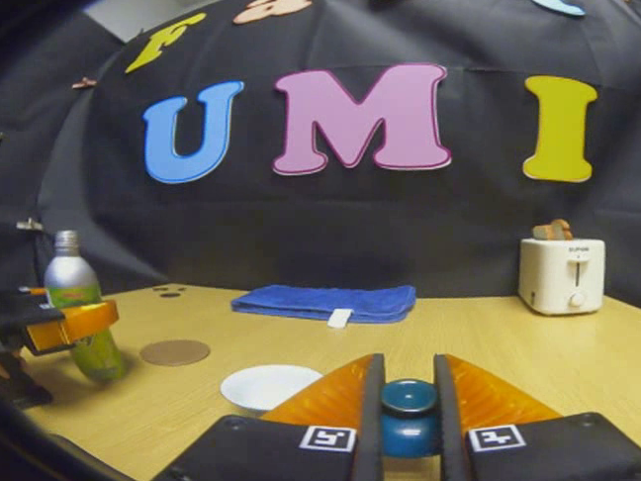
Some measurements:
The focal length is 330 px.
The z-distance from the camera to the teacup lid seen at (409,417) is 9.3 centimeters.
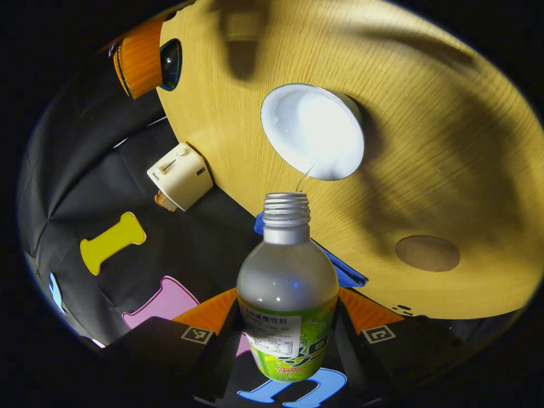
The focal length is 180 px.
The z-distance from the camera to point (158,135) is 56.6 centimeters.
